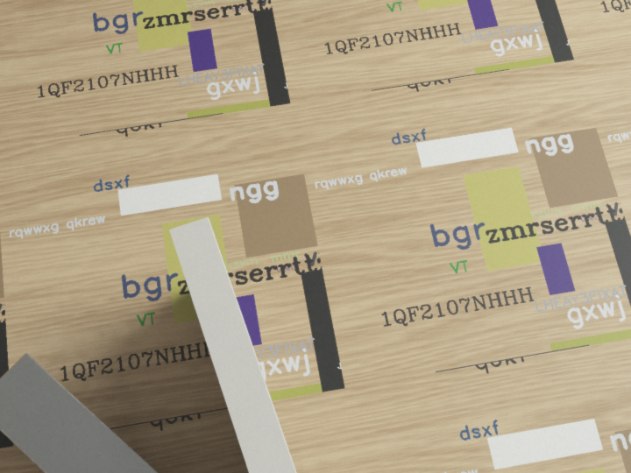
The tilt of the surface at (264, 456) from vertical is 90 degrees.
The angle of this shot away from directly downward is 22 degrees.
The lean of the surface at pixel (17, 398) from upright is 90 degrees.
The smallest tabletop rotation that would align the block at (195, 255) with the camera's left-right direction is 70 degrees.
